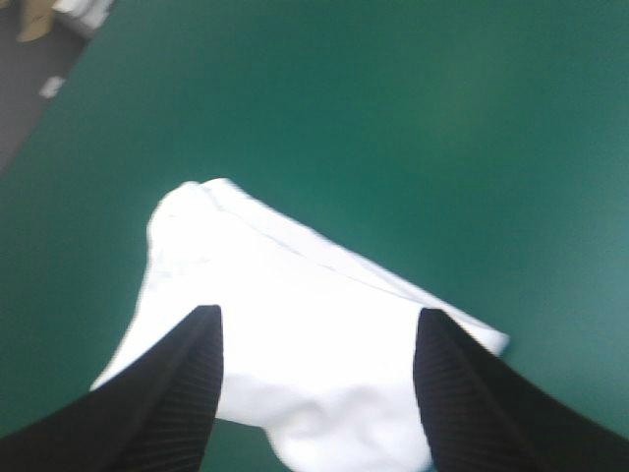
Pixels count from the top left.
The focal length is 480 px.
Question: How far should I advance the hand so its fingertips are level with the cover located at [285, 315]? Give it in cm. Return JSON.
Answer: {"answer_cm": 17.9}

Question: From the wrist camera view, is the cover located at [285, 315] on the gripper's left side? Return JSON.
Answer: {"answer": true}

